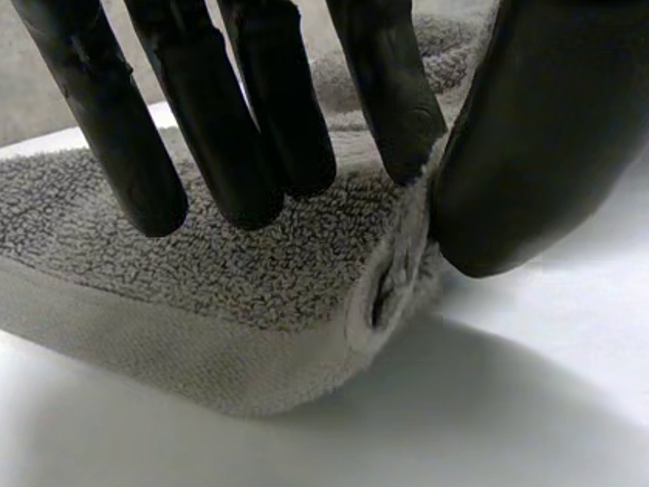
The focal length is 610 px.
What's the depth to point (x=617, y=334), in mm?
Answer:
Estimated at 171 mm.
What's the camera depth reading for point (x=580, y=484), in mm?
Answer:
Close to 129 mm.
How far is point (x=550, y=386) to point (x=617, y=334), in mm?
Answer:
30 mm
